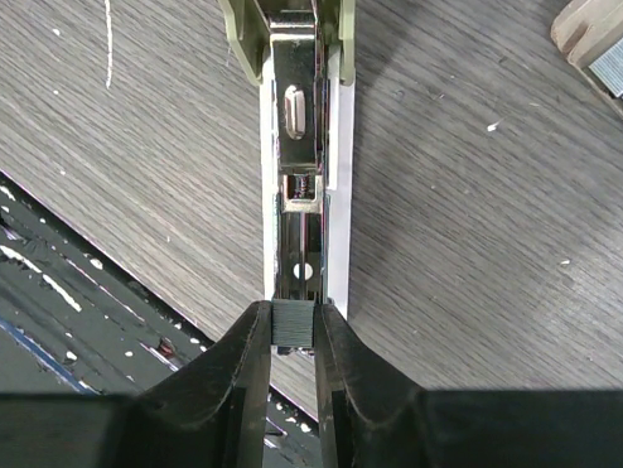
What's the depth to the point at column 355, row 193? 6.9 in
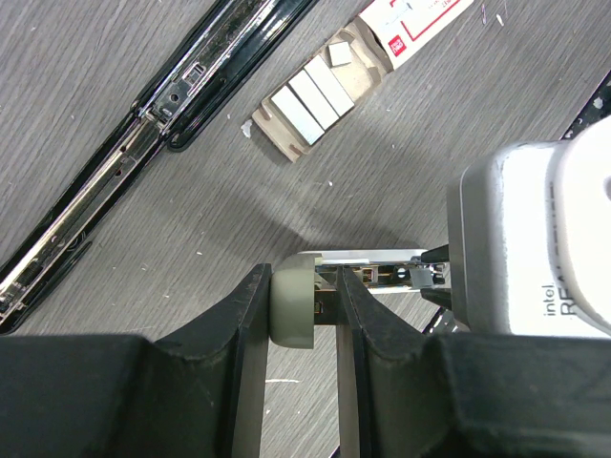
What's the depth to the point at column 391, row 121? 9.7 in
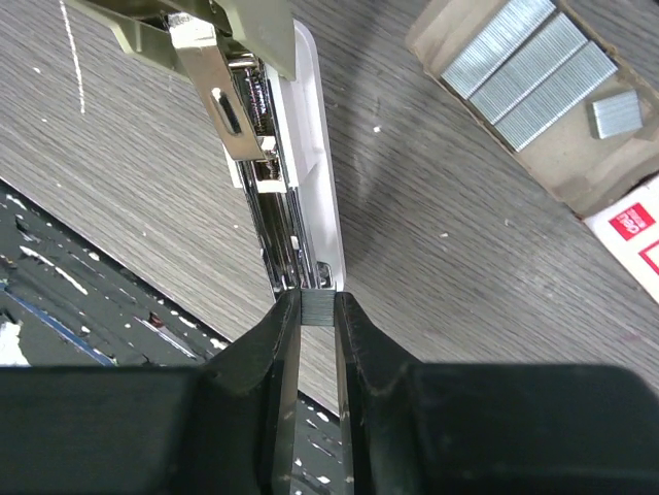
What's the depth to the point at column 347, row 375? 3.0 in
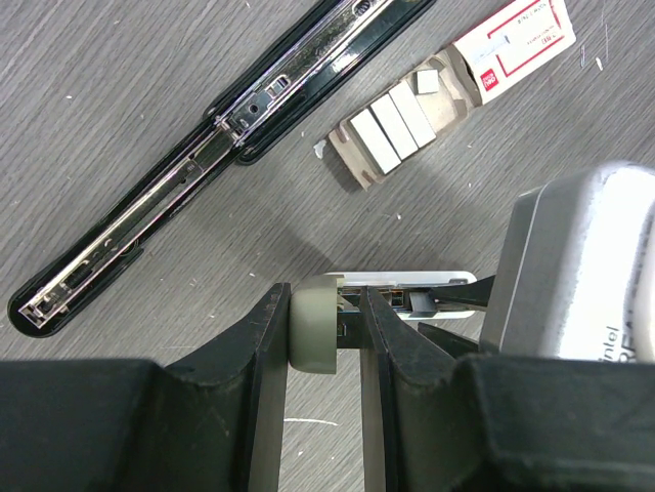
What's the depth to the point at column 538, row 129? 9.9 in
